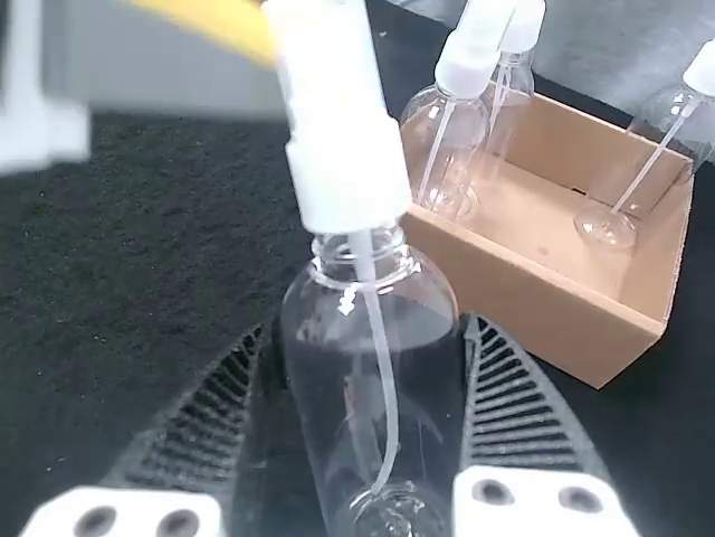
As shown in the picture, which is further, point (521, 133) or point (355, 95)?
point (521, 133)

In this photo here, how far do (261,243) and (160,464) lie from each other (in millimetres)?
201

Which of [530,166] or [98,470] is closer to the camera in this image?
[98,470]

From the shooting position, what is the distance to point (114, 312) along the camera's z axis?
0.242m

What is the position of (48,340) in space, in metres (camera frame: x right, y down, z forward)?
(-0.136, 0.035, 0.230)

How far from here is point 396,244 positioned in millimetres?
108

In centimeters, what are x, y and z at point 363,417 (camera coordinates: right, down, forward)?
(0.3, 3.5, 11.5)

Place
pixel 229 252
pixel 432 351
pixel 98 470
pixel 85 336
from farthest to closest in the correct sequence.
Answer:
pixel 229 252, pixel 85 336, pixel 98 470, pixel 432 351

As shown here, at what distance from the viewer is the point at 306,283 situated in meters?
0.116

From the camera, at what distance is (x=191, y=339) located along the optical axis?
23.8cm

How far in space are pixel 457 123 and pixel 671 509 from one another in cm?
18.7

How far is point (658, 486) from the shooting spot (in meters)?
0.219

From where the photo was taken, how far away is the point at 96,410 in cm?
21.3

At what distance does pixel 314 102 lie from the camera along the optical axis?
0.093 m

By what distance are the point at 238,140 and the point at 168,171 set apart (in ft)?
0.170

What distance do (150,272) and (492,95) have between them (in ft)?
0.642

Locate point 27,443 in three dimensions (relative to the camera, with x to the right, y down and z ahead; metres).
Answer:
(-0.128, 0.072, 0.201)

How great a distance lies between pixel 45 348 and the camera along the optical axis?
227mm

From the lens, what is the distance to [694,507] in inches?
8.43

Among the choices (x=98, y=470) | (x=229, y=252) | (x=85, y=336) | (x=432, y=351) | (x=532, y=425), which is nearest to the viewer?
(x=532, y=425)

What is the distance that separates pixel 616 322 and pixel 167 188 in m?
0.246

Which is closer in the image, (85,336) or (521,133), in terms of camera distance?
(85,336)

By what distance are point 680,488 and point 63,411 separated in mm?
265
